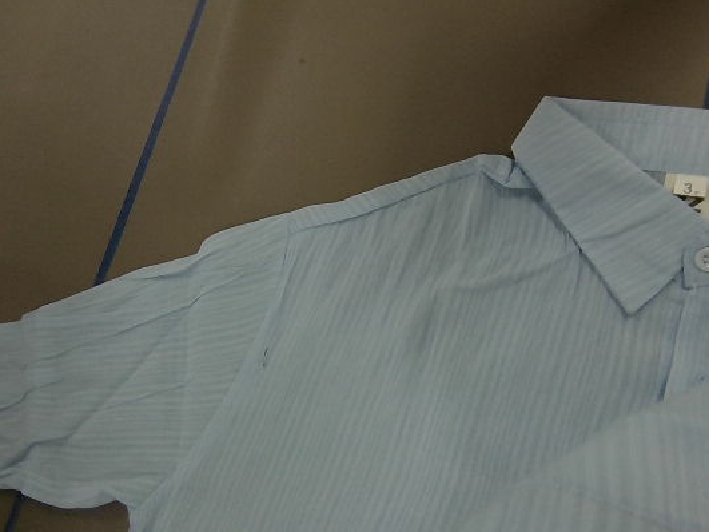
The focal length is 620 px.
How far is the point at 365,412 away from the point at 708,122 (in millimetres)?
248

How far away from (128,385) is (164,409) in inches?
1.51

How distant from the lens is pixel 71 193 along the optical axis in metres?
0.523

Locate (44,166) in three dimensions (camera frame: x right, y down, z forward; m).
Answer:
(-0.272, -0.087, 0.546)

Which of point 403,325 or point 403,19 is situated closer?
point 403,325

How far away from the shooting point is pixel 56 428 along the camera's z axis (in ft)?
1.486

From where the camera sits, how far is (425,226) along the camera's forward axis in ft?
1.249

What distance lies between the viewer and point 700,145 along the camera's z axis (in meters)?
0.327

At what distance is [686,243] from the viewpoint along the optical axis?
0.317 meters

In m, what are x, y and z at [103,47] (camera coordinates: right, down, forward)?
(-0.227, -0.197, 0.563)

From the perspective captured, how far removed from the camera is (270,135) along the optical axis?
45.4 centimetres

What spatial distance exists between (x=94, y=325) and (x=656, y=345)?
38.3 cm

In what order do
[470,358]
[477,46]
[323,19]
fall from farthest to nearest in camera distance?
[323,19]
[477,46]
[470,358]

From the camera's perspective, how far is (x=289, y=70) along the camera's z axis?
1.526ft

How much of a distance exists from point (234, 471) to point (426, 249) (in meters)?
0.182

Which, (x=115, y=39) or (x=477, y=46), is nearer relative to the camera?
(x=477, y=46)

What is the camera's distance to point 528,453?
0.318 m

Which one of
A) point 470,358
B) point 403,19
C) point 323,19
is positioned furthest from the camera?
point 323,19

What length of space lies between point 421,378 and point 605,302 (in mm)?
109

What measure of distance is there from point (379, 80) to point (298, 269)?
14.3cm

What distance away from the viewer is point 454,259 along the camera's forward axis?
14.45 inches

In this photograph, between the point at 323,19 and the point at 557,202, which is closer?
the point at 557,202

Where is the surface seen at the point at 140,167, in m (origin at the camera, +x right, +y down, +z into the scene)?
(-0.171, -0.079, 0.499)
